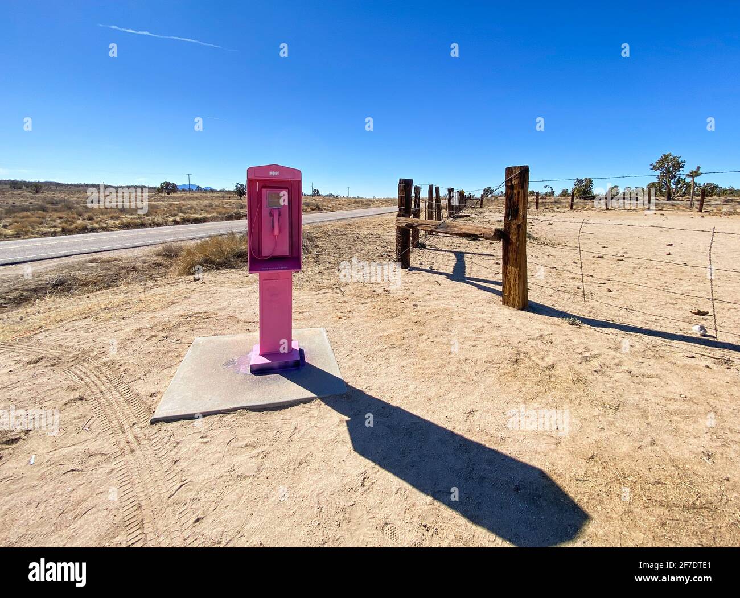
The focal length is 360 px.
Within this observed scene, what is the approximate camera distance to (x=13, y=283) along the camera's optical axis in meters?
7.32

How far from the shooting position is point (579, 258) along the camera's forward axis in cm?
986

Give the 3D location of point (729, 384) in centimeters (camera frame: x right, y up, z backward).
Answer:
(354, -85, -355)

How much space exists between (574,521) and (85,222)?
24337 mm

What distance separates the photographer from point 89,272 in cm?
827

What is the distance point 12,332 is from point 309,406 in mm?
4785

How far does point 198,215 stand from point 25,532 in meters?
25.7

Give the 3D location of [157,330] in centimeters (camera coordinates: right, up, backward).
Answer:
(-294, -43, -498)

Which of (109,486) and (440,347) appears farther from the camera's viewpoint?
(440,347)

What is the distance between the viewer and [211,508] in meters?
2.20

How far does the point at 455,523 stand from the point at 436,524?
0.36 ft

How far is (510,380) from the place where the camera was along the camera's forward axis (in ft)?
12.2

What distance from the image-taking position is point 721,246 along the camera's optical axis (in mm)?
10586

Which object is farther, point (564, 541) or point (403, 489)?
point (403, 489)

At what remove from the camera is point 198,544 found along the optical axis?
1.96 meters

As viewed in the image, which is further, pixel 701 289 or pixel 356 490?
pixel 701 289

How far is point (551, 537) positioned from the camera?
203 cm

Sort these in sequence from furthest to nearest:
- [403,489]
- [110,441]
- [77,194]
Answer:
1. [77,194]
2. [110,441]
3. [403,489]

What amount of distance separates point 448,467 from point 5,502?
283 cm

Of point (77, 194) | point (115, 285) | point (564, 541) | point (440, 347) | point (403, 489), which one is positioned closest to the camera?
point (564, 541)

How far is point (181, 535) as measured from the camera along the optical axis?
6.61 ft

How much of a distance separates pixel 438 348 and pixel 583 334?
6.73ft

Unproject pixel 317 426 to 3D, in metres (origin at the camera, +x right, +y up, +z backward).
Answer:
(-0.44, -1.07, -3.02)
